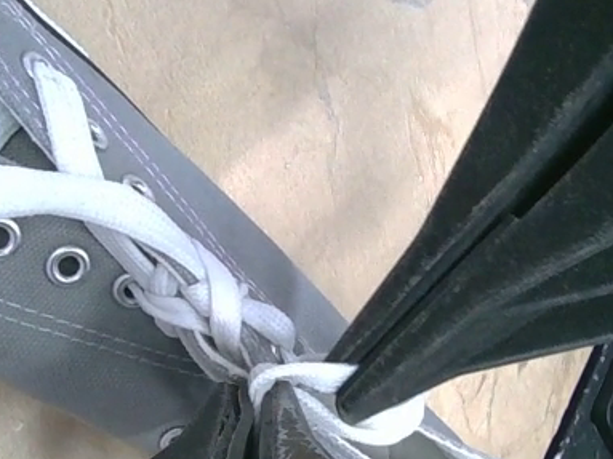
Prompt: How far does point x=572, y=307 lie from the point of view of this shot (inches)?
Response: Around 6.2 inches.

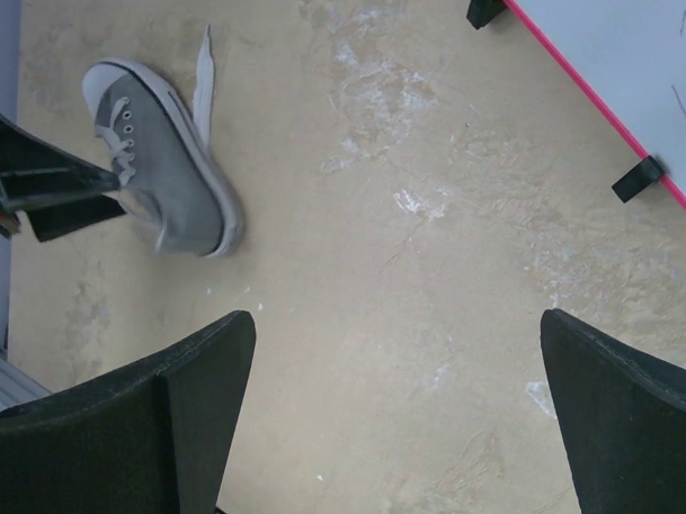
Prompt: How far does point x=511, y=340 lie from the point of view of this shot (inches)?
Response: Around 13.0 inches.

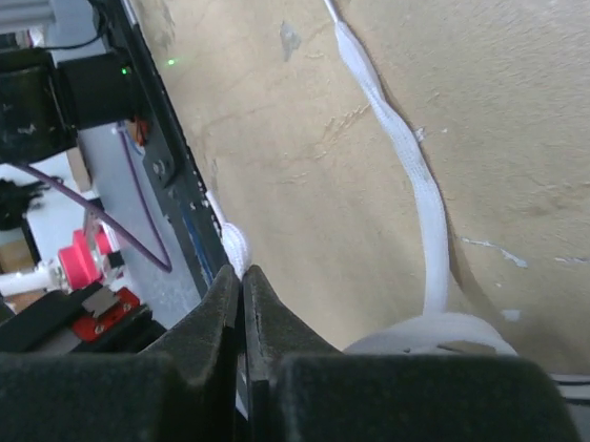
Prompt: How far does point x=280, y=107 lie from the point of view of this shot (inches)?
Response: Around 9.6 inches.

